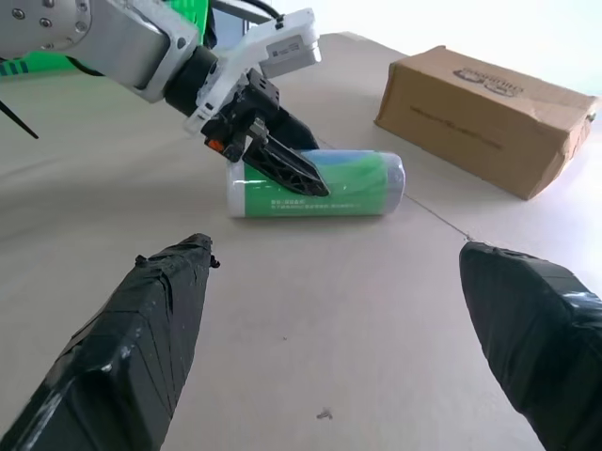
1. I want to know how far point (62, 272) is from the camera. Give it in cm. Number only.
25.0
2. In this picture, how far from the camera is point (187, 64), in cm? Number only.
25.8
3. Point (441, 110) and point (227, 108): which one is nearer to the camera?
point (227, 108)
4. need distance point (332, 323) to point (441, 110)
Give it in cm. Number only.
28.8
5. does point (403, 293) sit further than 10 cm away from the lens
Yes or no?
Yes.
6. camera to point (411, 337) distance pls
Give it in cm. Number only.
24.3
